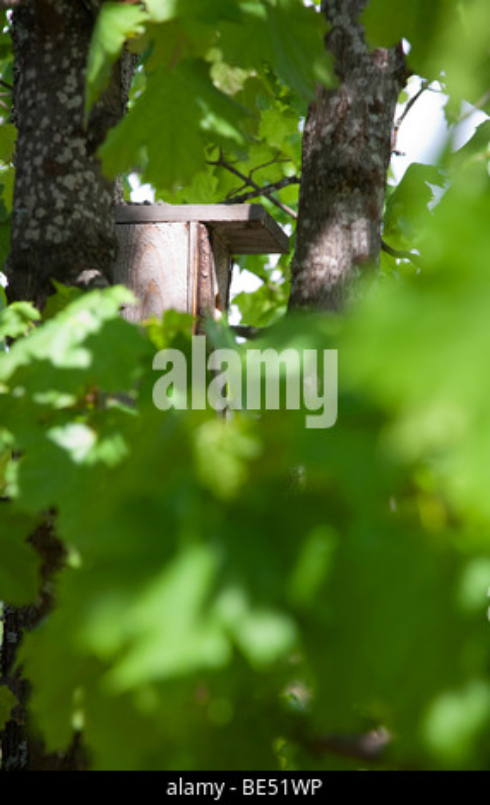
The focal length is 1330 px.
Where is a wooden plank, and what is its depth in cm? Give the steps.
Position in the image: (220, 220)
Edges: (115, 208), (288, 238)
Span in the image = √((288 − 115)² + (238 − 208)²) = 176 px
Actual span ≈ 26.6 cm
Depth = focal length × actual span / span in the image = 1330 × 26.6 / 176 = 201.0 cm
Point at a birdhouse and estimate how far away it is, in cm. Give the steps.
Position in the image: (187, 254)
Edges: (115, 274), (280, 226)
Span in the image = √((280 − 115)² + (274 − 226)²) = 172 px
Actual span ≈ 25.8 cm
Depth = focal length × actual span / span in the image = 1330 × 25.8 / 172 = 199.5 cm
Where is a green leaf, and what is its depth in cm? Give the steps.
Position in the image: (179, 127)
Edges: (112, 175), (218, 89)
Span in the image = √((218 − 112)² + (175 − 89)²) = 136 px
Actual span ≈ 14.2 cm
Depth = focal length × actual span / span in the image = 1330 × 14.2 / 136 = 138.9 cm
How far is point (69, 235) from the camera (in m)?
1.615
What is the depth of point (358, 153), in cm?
197.8
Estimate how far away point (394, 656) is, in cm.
105.0
